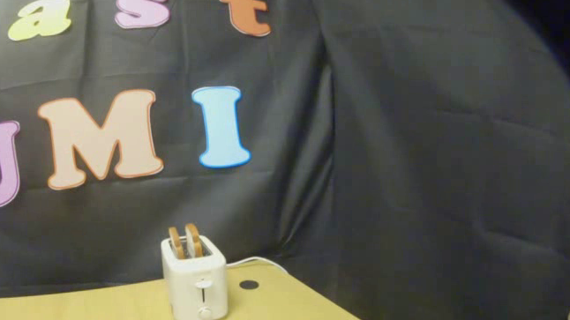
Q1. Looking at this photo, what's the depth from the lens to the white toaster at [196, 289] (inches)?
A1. 19.7 inches.

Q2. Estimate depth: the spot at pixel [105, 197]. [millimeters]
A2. 719 millimeters.

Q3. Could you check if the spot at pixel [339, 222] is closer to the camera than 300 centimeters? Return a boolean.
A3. True

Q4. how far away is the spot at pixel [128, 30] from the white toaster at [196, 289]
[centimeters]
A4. 95.9 centimeters.

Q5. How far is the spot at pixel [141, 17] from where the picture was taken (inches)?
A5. 32.9 inches.

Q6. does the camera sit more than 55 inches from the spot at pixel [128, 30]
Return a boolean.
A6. False

